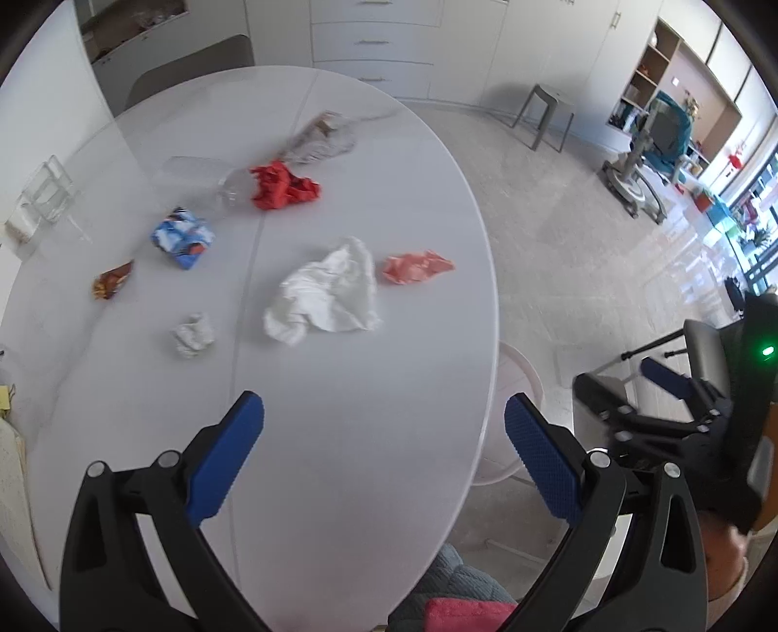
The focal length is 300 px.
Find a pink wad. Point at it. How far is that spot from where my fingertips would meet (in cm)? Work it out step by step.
Where the fingertips would meet: at (382, 395), depth ~ 13.1 cm
Pink wad: at (415, 267), depth ~ 25.6 cm
Ahead = object depth - fingertip depth = 25.6 - 13.1 = 12.5 cm
Right of the fingertips ~ 2.8 cm
Down from the fingertips ~ -7.8 cm
Total distance = sqrt(ahead**2 + right**2 + down**2) = sqrt(12.5**2 + 2.8**2 + (-7.8)**2) = 15.0 cm
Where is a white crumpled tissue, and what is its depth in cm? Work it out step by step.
Position in the image: (326, 294)
Opposite edges: (271, 301), (376, 280)
Size in the image = sqrt((376 - 271)**2 + (301 - 280)**2) = 107 px
Actual size ~ 9.1 cm
Distance = focal length * actual size / size in the image = 300 * 9.1 / 107 = 25.5 cm
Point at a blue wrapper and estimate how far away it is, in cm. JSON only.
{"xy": [184, 237], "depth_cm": 25.1}
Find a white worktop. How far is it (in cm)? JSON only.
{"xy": [341, 486], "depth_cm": 20.4}
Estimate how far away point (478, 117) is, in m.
1.713
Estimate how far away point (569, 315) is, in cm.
113.0
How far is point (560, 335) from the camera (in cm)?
108.9
